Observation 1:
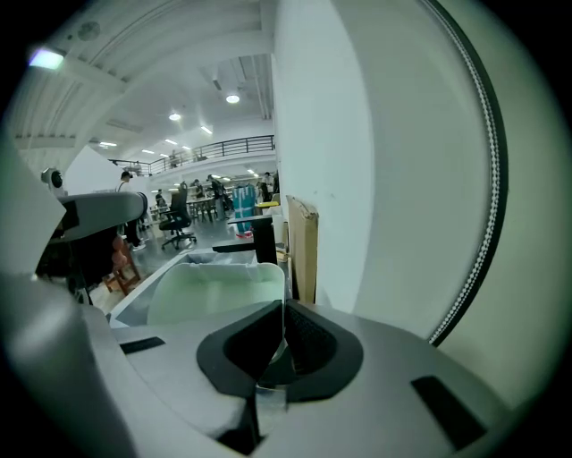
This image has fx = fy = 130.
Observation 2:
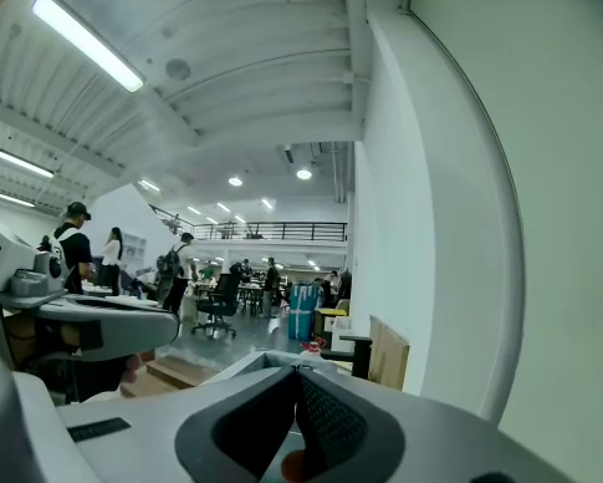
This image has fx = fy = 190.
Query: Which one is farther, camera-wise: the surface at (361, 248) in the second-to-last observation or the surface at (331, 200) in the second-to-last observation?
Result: the surface at (331, 200) in the second-to-last observation
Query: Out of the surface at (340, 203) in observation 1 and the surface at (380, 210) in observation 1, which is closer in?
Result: the surface at (380, 210) in observation 1
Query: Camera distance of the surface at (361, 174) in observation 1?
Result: 2.4 in
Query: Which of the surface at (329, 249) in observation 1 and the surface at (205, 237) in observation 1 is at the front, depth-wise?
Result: the surface at (329, 249) in observation 1
